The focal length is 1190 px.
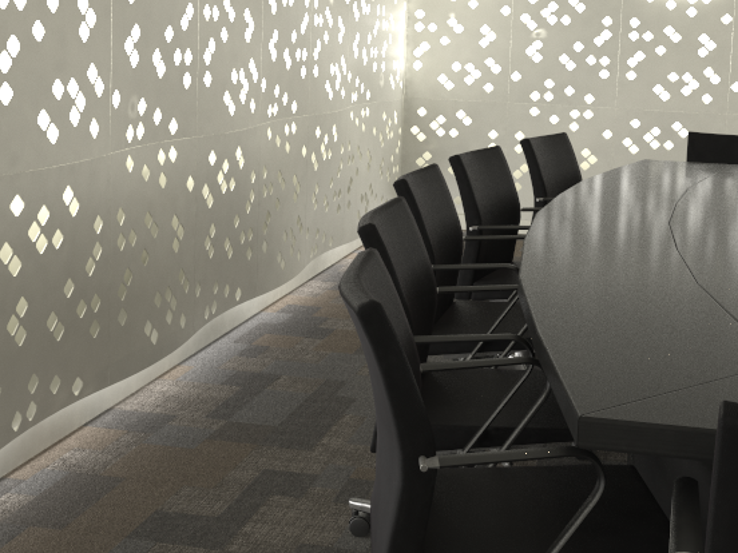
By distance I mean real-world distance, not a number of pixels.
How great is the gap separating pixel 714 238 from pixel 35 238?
5.35 ft

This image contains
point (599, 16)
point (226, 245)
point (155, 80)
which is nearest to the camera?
point (155, 80)

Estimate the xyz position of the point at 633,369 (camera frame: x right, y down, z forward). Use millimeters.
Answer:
(374, 132, 1672)

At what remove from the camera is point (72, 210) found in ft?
10.5

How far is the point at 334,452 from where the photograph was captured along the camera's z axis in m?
3.22

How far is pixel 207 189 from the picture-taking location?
4.11 m

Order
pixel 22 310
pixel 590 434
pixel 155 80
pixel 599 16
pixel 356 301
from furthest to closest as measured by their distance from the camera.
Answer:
pixel 599 16 > pixel 155 80 > pixel 22 310 > pixel 356 301 > pixel 590 434

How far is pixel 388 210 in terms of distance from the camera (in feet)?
8.21

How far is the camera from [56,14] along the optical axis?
291cm

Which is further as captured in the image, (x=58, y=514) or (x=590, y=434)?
(x=58, y=514)

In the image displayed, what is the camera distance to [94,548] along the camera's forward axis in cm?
262

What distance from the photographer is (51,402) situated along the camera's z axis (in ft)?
10.2

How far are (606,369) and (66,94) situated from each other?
1.79 meters

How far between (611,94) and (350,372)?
3.06 meters

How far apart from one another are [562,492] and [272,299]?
3057 mm

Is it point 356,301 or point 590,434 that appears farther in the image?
point 356,301

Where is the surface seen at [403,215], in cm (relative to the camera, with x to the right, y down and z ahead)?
(7, -13, 257)

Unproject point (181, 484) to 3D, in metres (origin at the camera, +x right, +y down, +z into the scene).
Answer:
(-0.45, 0.50, 2.98)

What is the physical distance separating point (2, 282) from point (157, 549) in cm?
71

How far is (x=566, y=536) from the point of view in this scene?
163 centimetres

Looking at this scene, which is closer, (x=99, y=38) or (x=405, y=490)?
(x=405, y=490)

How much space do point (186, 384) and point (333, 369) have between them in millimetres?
492

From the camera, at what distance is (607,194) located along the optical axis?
3.55 meters
